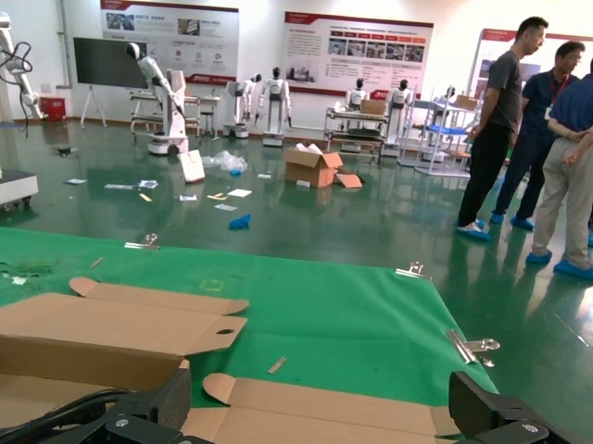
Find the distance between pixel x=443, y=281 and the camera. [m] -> Measured from the camera, pixel x=443, y=281 is 2.43 m away.
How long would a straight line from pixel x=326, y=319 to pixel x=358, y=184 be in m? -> Measured in 3D, the distance from pixel x=326, y=319 to pixel x=358, y=184 is 4.23 m.
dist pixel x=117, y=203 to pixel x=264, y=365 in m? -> As the crow flies, pixel x=117, y=203 to pixel x=264, y=365 is 3.27 m.
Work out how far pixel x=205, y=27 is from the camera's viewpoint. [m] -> The scene depth at pixel x=205, y=27 is 6.03 m.
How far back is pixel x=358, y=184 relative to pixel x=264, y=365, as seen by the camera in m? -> The range offset of pixel x=358, y=184 beyond pixel x=264, y=365 is 4.23 m.
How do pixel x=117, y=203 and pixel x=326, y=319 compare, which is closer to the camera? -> Weighing pixel x=117, y=203 against pixel x=326, y=319 for camera distance, the nearer is pixel x=326, y=319.
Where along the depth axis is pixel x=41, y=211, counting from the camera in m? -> In camera coordinates, pixel x=41, y=211 has a depth of 2.94 m.
